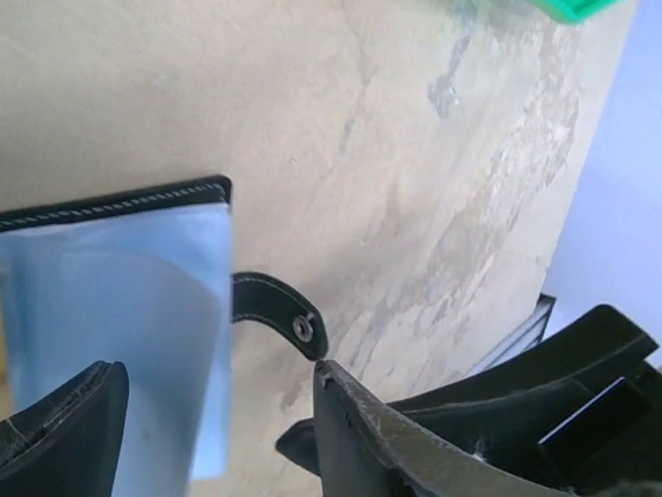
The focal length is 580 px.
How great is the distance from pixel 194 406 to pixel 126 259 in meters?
0.07

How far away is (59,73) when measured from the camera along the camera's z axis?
13.3 cm

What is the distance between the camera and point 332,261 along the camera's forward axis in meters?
0.27

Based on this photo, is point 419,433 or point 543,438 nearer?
point 419,433

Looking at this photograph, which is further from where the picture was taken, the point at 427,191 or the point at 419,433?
the point at 427,191

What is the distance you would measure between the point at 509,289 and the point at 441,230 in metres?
0.22

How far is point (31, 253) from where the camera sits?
0.432 ft

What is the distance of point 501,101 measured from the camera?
373 millimetres

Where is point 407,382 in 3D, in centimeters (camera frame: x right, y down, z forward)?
(5.3, 9.4, 41.4)

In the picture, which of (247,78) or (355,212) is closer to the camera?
(247,78)

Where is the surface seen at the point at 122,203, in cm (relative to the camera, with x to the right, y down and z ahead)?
(-5.7, -1.3, 15.4)

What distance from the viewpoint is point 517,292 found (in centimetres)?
58.4

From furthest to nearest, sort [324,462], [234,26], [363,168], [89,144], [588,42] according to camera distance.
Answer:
[588,42] > [363,168] > [234,26] > [89,144] > [324,462]

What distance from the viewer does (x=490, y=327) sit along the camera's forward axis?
0.54m

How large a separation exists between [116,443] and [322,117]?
0.481 ft

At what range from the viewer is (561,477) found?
19.4 cm

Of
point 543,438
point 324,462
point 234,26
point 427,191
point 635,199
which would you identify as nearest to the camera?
point 324,462

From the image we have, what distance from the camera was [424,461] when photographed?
8.3 centimetres

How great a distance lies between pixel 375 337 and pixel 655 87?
408mm

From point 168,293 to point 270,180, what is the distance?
0.211 ft

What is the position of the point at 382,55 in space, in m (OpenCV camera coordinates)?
(0.020, -0.079, 0.247)

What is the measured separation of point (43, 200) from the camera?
13.9cm

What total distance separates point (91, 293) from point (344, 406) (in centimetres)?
8.0
